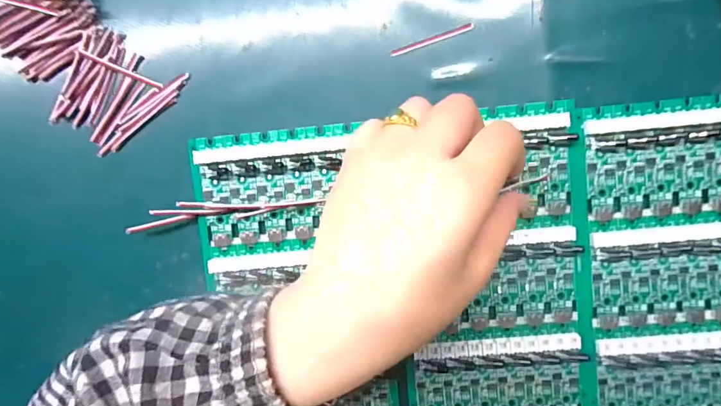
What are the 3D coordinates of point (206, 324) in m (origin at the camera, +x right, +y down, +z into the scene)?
(-0.069, 0.055, 0.195)

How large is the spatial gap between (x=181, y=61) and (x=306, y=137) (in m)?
0.08

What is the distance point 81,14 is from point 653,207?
337 mm

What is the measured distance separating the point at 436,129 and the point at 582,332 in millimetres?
154

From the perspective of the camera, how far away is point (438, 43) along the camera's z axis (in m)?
0.23

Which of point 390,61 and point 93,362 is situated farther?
point 390,61

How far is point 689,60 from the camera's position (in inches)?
8.68

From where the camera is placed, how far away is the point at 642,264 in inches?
8.99

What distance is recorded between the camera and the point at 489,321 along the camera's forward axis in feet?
0.79

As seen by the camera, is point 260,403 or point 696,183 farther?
point 696,183

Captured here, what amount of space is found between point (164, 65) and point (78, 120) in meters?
0.06

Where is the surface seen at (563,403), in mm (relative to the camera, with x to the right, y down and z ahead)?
(121, 119, 241)

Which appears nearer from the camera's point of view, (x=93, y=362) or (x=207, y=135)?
(x=93, y=362)

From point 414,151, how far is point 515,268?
4.16 inches

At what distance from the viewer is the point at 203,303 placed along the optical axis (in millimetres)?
209

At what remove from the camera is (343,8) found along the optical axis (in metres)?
0.24

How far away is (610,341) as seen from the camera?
0.763ft

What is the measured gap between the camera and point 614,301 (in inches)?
9.14

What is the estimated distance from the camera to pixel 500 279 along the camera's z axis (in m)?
0.24

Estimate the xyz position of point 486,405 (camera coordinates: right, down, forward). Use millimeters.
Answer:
(76, 121, 246)

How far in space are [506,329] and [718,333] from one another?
0.12 metres
